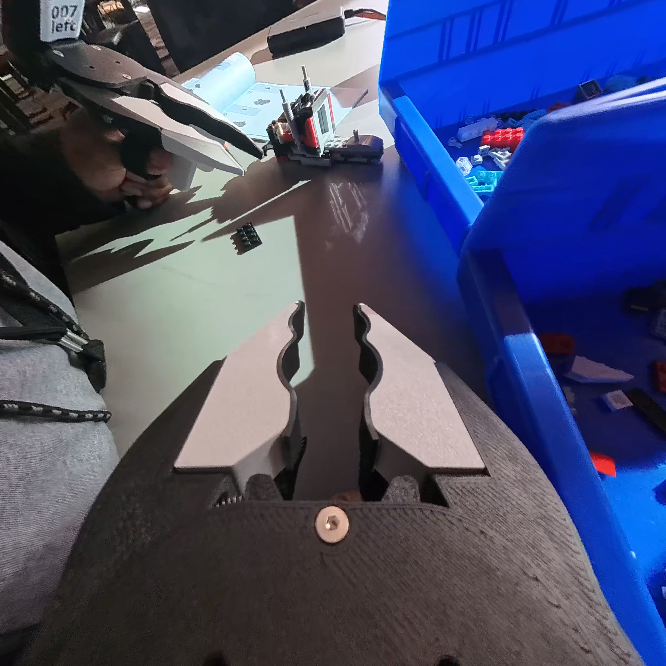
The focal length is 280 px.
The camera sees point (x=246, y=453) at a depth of 66 millimeters.
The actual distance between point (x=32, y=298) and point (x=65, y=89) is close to 163 millimeters.
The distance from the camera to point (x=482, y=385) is 160 millimeters.
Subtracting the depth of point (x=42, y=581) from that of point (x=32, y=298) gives 65 millimeters.
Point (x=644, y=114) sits 94 millimeters from the camera.
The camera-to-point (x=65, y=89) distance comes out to 214 millimeters.
